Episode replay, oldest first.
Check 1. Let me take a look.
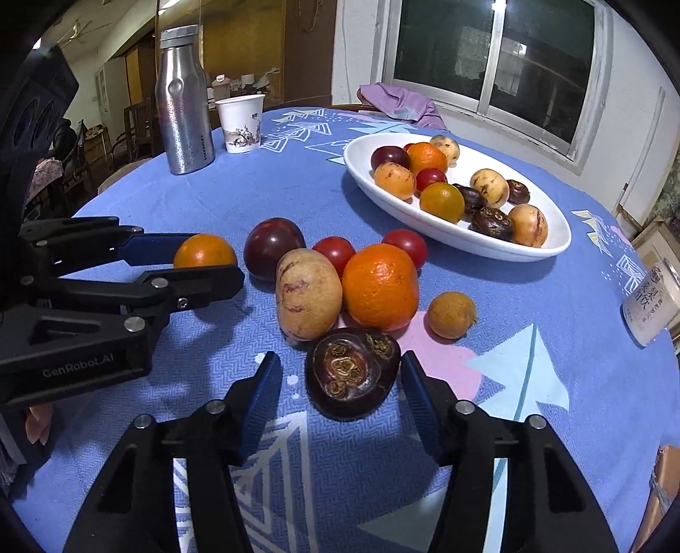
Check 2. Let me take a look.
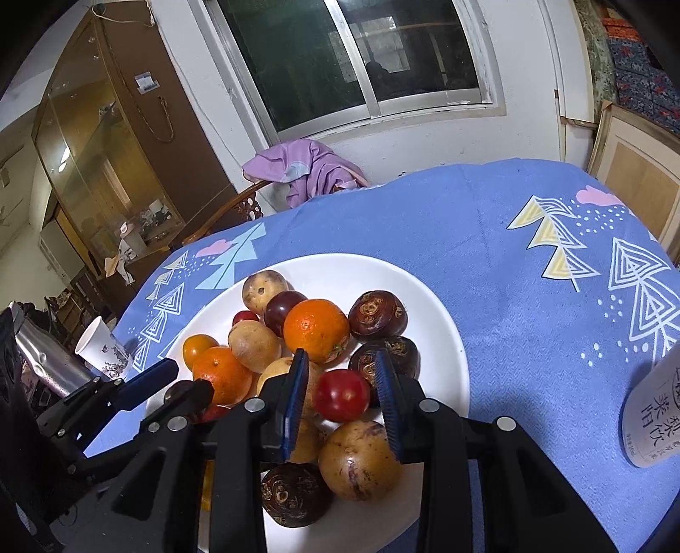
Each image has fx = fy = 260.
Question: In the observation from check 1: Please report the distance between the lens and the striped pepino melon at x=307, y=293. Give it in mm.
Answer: 112 mm

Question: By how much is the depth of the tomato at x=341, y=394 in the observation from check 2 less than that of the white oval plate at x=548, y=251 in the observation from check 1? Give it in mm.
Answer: 27 mm

